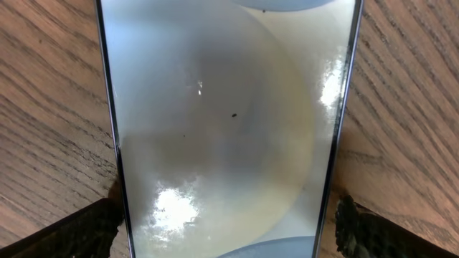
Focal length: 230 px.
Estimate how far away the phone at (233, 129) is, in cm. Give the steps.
True size ≈ 8.3 cm
Endpoints: (112, 129), (339, 129)
Size in pixels = 339 - 112 = 227 px
Depth = focal length * true size / size in pixels = 230 * 8.3 / 227 = 8.4 cm
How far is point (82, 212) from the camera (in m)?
0.08
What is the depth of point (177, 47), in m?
0.08
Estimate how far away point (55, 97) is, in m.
0.08
